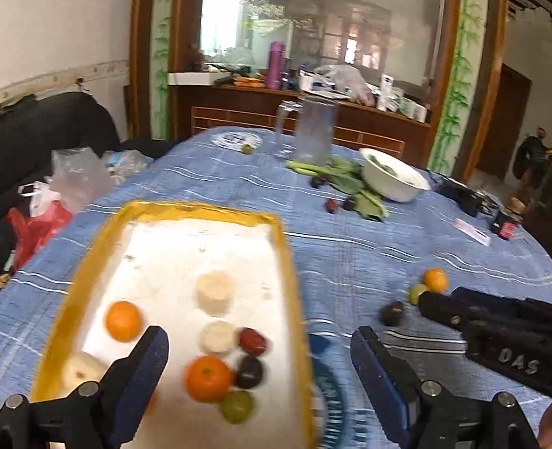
[request] Depth of point (x=478, y=316) from the viewer?
[reply] 11.7 cm
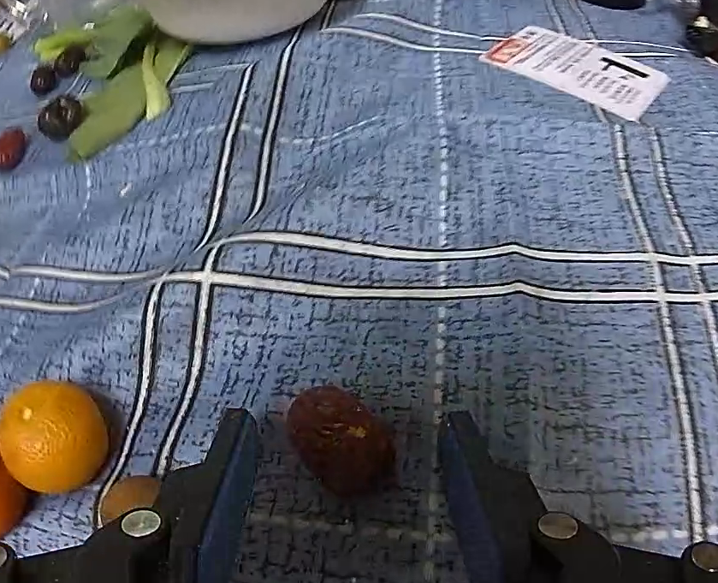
[request] Depth of point (x=189, y=252) from the viewer?
[reply] 17.6 cm
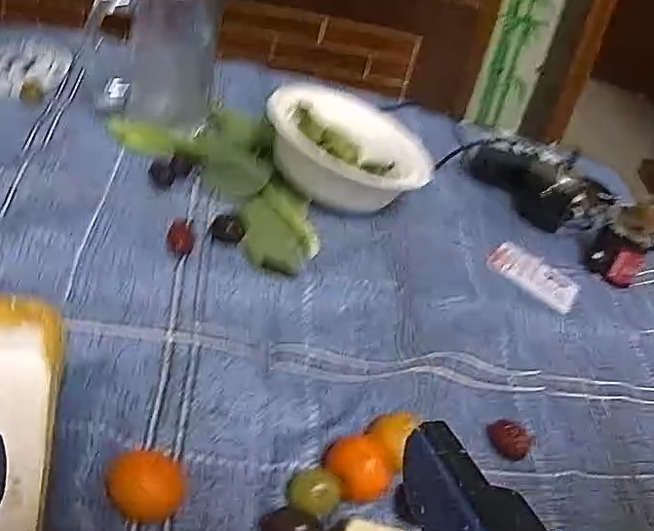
[request] Depth of point (x=347, y=339) from the viewer?
[reply] 38.7 cm
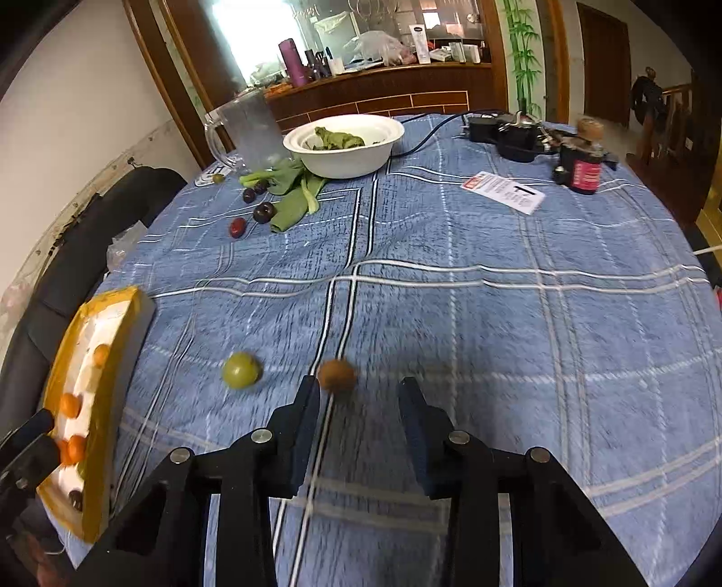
[request] Depth of point (x=420, y=426) from the viewer?
[reply] 8.3 cm
